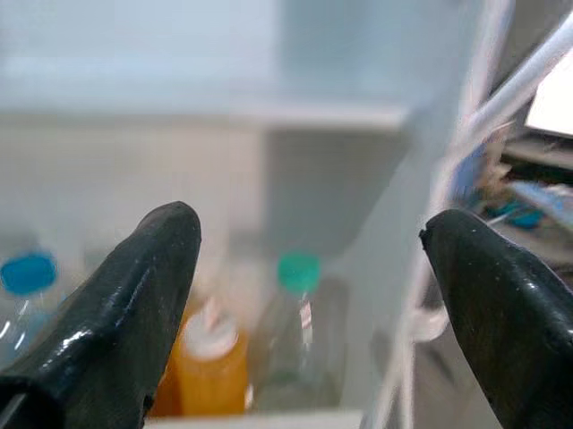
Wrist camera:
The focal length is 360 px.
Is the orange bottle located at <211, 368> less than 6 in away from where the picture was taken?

no

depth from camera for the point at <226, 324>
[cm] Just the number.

26.2

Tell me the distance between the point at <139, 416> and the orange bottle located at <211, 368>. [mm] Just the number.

193

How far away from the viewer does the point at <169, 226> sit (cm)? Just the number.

8.3

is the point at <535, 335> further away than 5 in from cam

no

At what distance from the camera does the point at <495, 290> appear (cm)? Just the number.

7.1

